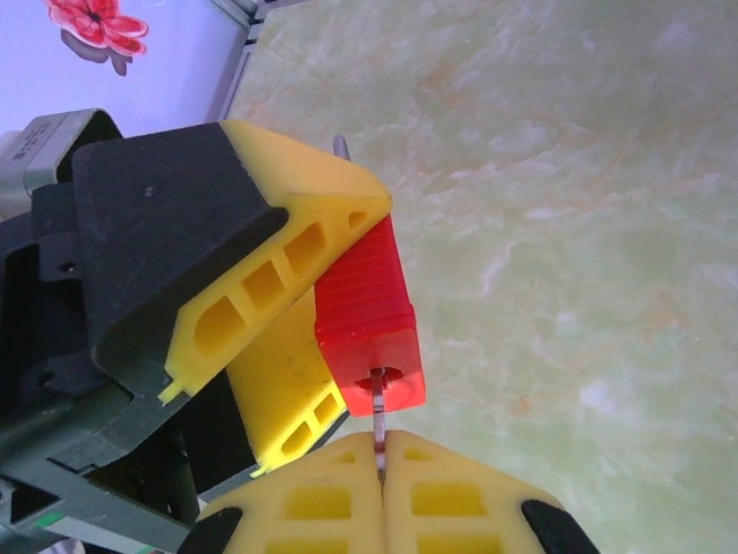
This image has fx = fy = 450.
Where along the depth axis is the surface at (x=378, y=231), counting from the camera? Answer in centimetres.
10.5
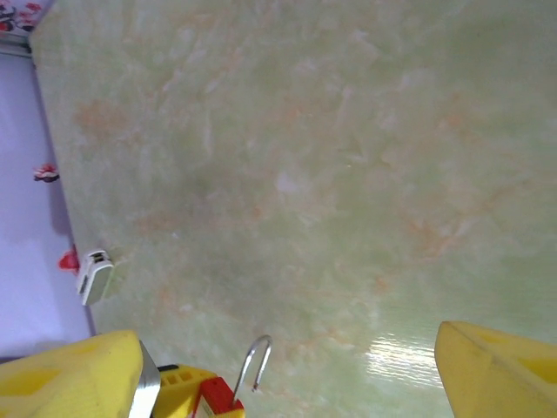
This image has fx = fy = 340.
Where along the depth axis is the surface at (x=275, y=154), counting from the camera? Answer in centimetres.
27.8
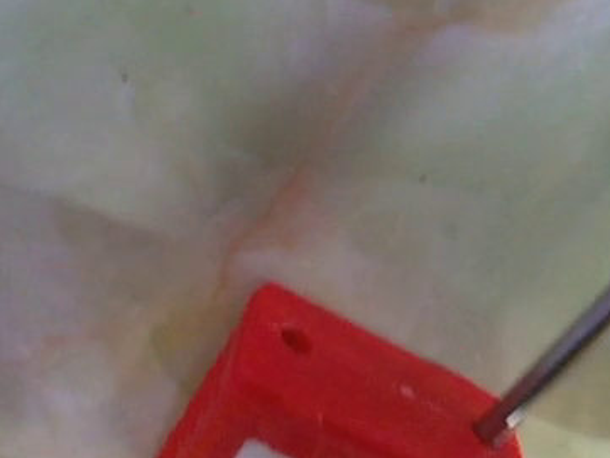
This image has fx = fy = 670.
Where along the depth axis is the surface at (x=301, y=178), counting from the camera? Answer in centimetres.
7.9
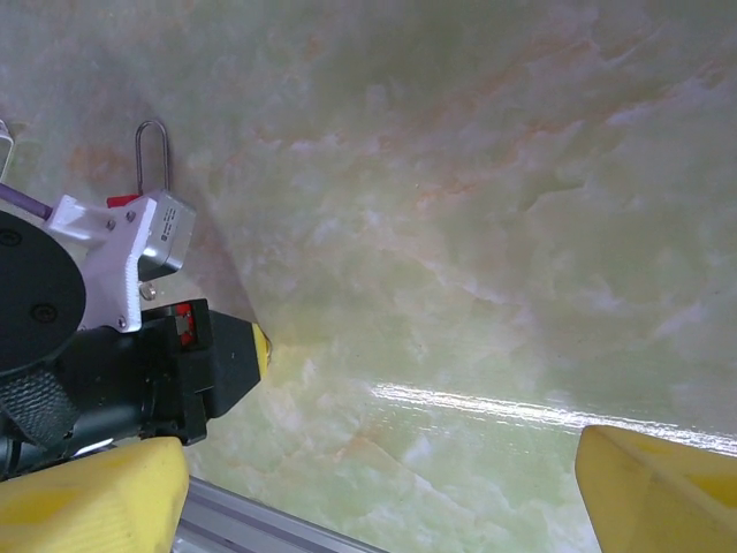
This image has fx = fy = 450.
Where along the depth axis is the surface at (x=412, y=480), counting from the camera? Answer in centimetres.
26.6
